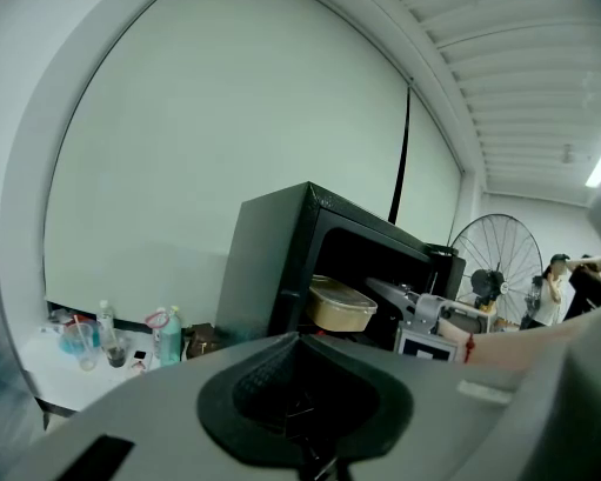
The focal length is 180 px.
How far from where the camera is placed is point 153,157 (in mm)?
480

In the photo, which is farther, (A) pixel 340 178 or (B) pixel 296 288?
(A) pixel 340 178

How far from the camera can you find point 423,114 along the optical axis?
134.9 cm

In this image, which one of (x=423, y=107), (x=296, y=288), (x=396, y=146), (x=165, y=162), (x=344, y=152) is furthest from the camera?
(x=423, y=107)

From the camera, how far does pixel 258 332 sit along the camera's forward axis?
182 mm

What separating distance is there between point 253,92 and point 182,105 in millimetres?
291

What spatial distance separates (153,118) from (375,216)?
2.559 ft

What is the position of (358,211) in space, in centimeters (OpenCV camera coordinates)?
(6.6, -3.4, 19.9)

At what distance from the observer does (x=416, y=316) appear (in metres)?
0.183

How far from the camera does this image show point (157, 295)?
0.540 meters

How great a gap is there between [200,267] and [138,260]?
0.235 metres

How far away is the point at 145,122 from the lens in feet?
1.444

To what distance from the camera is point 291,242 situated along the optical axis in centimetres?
16.6

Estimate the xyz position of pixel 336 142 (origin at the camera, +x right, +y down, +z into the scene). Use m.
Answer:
(0.192, -0.510, 0.859)

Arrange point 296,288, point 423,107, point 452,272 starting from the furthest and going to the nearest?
point 423,107 → point 452,272 → point 296,288

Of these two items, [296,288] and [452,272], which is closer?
[296,288]

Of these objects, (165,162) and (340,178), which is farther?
(340,178)

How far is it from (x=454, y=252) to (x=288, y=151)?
2.308 feet

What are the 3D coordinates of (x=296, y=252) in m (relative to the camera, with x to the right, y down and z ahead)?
(-0.003, 0.011, 0.167)

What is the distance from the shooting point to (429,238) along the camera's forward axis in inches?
63.40

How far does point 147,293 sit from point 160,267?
0.388ft

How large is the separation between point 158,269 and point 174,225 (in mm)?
178

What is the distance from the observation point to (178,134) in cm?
51.0
